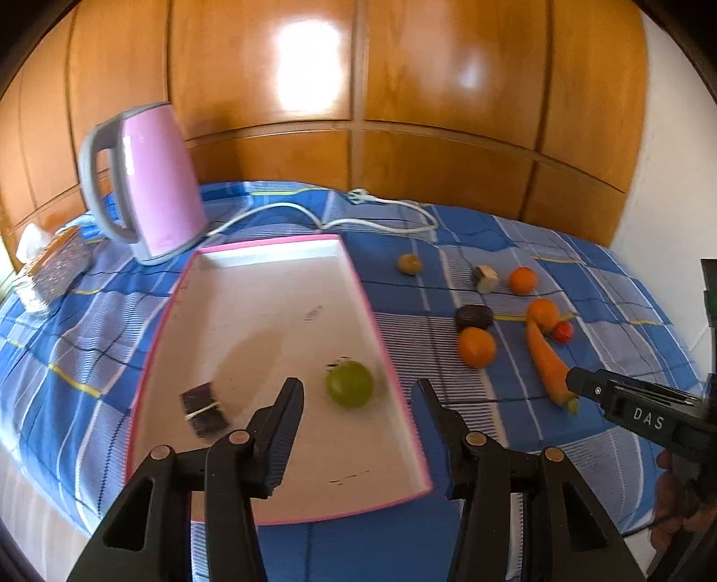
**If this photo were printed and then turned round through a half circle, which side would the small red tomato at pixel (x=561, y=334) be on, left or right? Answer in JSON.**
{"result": "left"}

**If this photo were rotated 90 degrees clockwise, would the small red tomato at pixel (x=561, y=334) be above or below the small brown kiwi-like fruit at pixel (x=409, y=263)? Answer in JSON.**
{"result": "below"}

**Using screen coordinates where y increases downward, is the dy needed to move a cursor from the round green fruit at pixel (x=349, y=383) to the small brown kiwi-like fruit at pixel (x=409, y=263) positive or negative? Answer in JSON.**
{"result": "negative"}

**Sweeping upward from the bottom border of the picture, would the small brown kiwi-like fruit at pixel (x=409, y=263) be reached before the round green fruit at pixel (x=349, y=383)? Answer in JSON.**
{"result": "no"}

